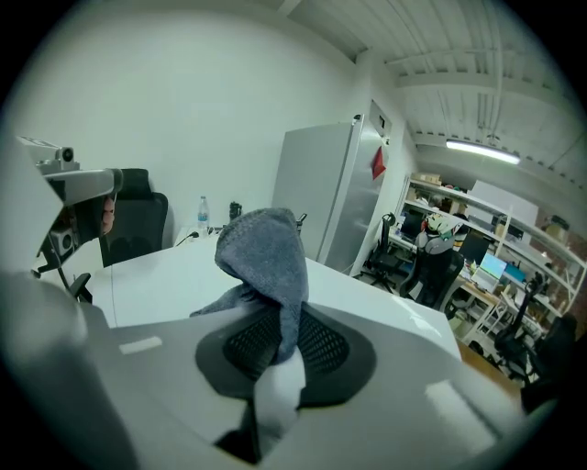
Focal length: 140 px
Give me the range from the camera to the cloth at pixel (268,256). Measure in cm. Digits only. 9.0
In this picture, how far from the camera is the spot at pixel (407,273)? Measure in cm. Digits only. 144.0
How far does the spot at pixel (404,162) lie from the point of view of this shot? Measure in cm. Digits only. 193.7
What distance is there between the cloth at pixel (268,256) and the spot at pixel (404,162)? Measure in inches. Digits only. 118.7
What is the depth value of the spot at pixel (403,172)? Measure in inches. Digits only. 79.9
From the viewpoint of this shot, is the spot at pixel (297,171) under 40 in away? yes
